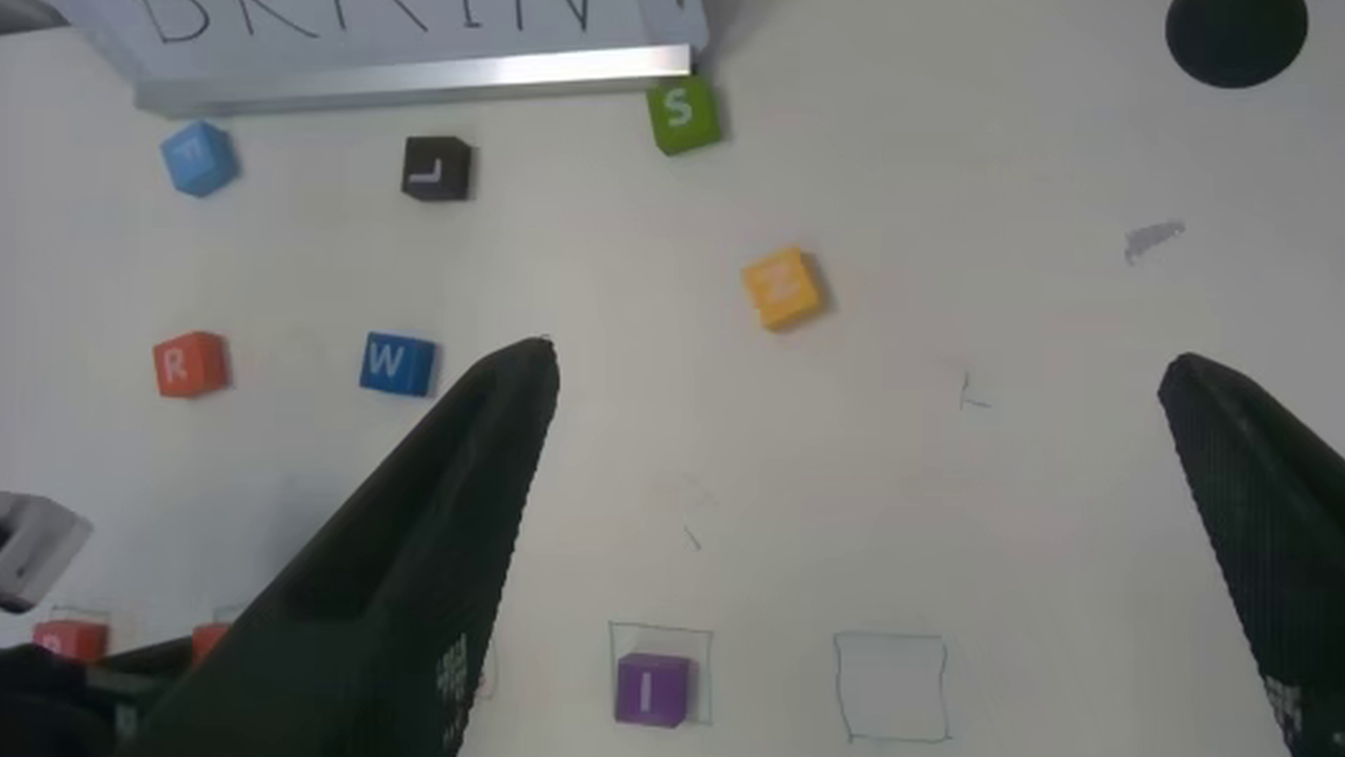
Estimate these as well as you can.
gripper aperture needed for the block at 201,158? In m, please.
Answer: roughly 0.035m
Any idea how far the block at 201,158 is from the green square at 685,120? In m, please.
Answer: ~0.279m
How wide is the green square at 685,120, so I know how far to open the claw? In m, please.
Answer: About 0.032m.
